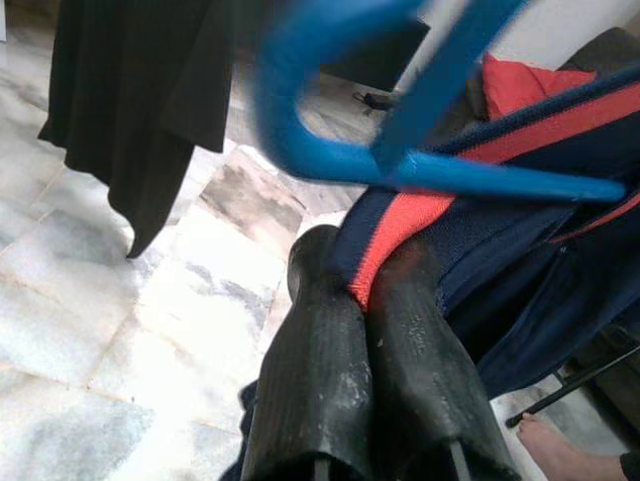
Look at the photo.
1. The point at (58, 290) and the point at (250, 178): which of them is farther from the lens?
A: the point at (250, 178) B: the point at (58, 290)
A
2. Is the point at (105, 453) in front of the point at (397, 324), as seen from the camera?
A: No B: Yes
A
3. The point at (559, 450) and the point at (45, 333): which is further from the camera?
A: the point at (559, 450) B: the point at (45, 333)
A
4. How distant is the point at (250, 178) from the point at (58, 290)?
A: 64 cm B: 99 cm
A
